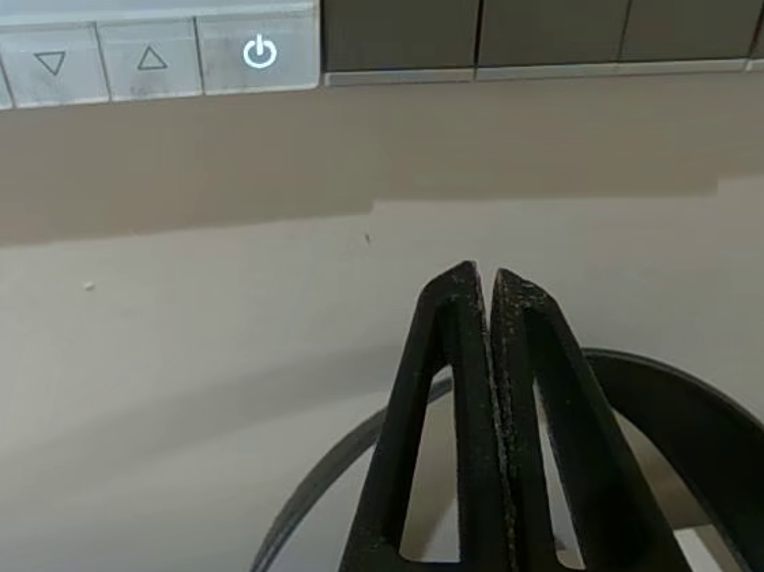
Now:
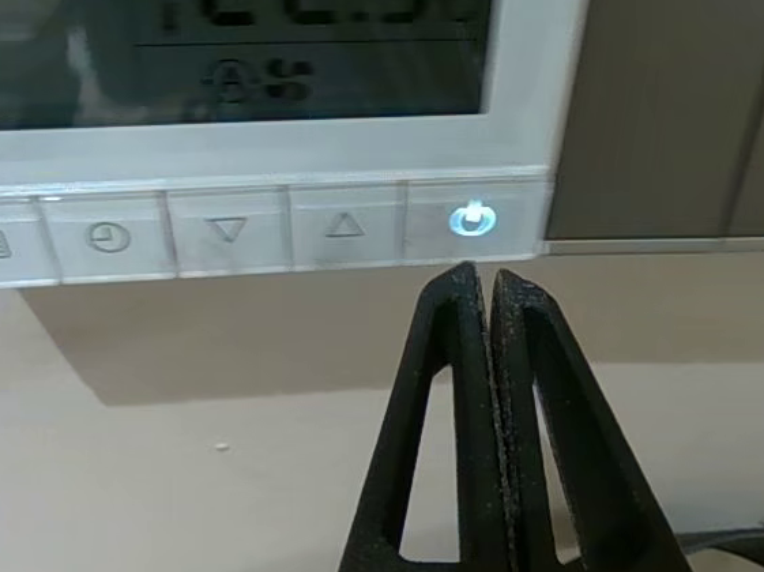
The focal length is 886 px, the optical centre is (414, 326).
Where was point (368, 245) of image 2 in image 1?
[173, 77]
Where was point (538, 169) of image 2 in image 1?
[307, 5]
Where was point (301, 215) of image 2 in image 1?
[112, 50]
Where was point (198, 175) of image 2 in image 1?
[19, 13]
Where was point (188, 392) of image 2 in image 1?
[52, 233]
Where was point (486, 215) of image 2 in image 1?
[269, 49]
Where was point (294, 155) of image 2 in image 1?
out of view
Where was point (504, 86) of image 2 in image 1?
out of view
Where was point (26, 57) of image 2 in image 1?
out of view
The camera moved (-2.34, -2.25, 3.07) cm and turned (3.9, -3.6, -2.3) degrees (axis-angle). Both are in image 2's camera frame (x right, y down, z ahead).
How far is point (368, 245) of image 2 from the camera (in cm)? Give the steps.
In image 1: (173, 77)
Lens distortion: small
With the camera's turn undone = (173, 77) rotated by (-3.9, 3.6, 2.3) degrees = (244, 136)
Disparity in x = 244 - 368 = -124 px
Pixels from centre = 244 - 414 = -170 px
Depth = (focal length * move right - pixels from centre * move ahead) / disparity = (886 * (-2.34) - (-170) * 3.07) / (-124) = (-2073.24 - (-521.9)) / (-124) = -1551.34 / (-124) = 12.5 cm
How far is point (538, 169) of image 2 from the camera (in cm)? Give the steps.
In image 1: (307, 5)
Lens distortion: small
With the camera's turn undone = (307, 5) rotated by (-3.9, 3.6, 2.3) degrees = (376, 70)
Disparity in x = 376 - 538 = -162 px
Pixels from centre = 376 - 414 = -38 px
Depth = (focal length * move right - pixels from centre * move ahead) / disparity = (886 * (-2.34) - (-38) * 3.07) / (-162) = (-2073.24 - (-116.66)) / (-162) = -1956.58 / (-162) = 12.1 cm
